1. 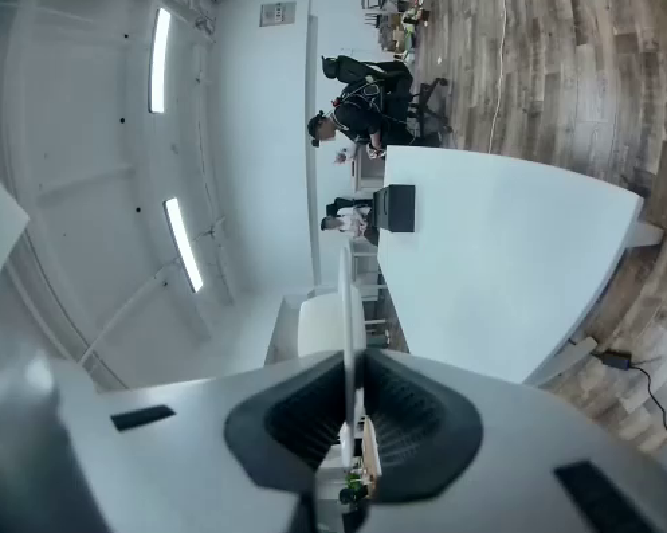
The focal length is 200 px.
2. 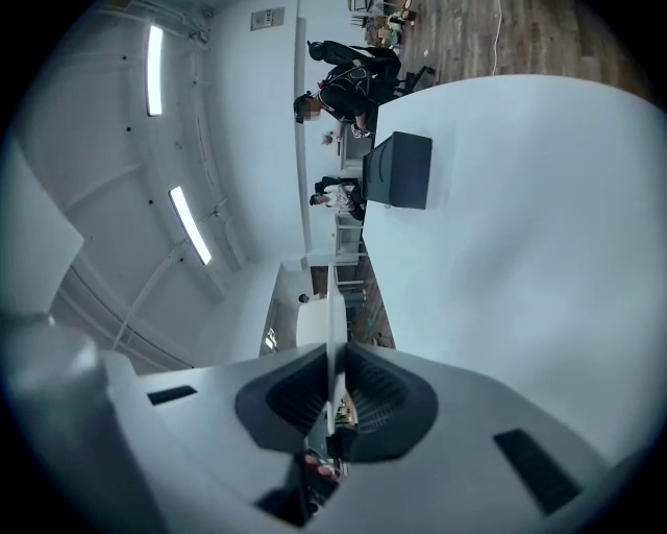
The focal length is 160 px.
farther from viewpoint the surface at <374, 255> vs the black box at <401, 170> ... The surface at <374, 255>.
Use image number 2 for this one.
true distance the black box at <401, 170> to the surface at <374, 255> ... 0.40 m.
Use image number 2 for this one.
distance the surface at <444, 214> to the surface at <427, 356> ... 0.27 m.
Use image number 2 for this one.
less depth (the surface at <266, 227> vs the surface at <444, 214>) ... The surface at <444, 214>.
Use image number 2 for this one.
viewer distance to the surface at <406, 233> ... 0.36 m.
